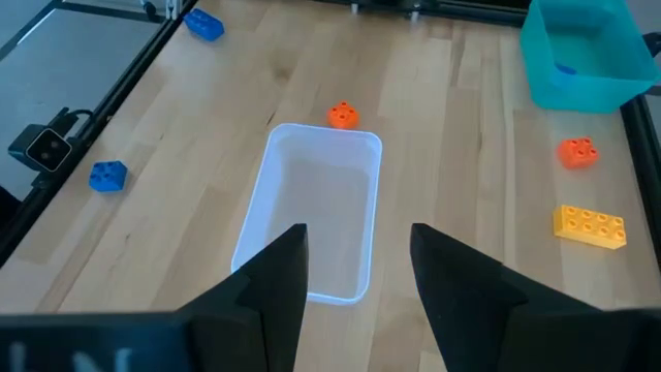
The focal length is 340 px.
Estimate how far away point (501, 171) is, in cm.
43.1
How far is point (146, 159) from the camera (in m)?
0.45
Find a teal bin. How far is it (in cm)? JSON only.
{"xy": [591, 66], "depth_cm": 51.4}
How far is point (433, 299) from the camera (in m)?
0.09
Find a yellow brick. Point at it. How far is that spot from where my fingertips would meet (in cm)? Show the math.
Where the fingertips would meet: at (364, 243), depth: about 10.9 cm
Yellow brick: at (589, 226), depth: about 36.8 cm
Forward = object depth - fingertip depth = 36.8 - 10.9 = 25.9 cm
Right of the fingertips: about 27.4 cm
Down from the fingertips: about 2.7 cm
Straight-line distance = sqrt(forward^2 + right^2 + down^2) = sqrt(25.9^2 + 27.4^2 + 2.7^2) = 37.8 cm
